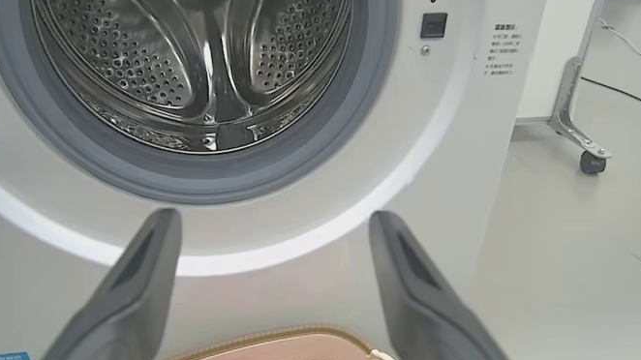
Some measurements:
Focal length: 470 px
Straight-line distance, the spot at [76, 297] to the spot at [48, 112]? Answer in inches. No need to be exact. I'd say 8 inches.
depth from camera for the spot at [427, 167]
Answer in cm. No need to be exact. The camera is 45 centimeters from the spot at [427, 167].
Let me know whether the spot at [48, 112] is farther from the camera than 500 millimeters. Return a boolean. false
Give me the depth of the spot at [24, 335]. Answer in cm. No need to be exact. Roughly 46 centimeters.
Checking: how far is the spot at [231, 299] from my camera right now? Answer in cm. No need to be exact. Depth: 50 centimeters.
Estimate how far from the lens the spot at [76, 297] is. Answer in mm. Approximately 447 millimeters.
